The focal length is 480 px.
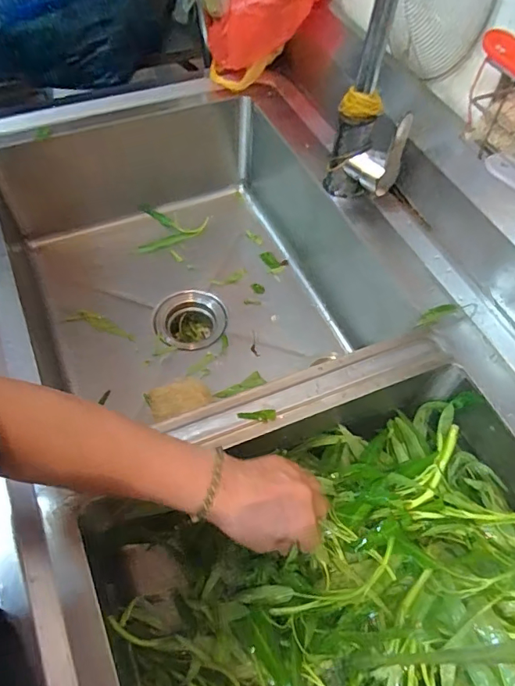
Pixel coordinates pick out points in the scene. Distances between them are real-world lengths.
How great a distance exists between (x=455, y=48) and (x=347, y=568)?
59.0cm

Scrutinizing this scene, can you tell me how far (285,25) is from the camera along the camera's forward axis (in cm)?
73.5

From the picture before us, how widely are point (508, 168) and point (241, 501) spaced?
36.3cm

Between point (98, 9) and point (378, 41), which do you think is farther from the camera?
point (98, 9)

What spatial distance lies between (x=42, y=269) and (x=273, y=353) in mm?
397

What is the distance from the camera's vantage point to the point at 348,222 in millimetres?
690

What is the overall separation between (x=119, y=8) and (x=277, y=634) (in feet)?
3.15

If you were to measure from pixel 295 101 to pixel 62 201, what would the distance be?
40.6cm

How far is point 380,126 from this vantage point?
605 millimetres

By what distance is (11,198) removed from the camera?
0.76 meters

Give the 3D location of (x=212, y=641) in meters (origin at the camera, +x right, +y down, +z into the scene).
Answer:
(-0.042, 0.275, 0.415)

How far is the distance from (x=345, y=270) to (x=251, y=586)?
483 mm

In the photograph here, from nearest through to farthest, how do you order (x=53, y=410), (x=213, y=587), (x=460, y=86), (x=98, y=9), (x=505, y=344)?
1. (x=53, y=410)
2. (x=213, y=587)
3. (x=505, y=344)
4. (x=460, y=86)
5. (x=98, y=9)

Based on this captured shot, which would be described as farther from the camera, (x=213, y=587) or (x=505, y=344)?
(x=505, y=344)

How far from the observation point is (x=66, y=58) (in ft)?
2.63

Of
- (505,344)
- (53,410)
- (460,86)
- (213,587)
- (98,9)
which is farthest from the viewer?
(98,9)

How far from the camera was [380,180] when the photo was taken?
0.62 m

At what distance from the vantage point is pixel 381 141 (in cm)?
61.4

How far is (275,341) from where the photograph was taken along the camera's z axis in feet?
2.45

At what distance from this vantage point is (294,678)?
39.6cm

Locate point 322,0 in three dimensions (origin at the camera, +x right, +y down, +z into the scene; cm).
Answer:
(8.9, -47.0, 72.6)

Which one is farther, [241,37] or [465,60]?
[241,37]

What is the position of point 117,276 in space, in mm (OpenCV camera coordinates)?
(-230, -104, 800)
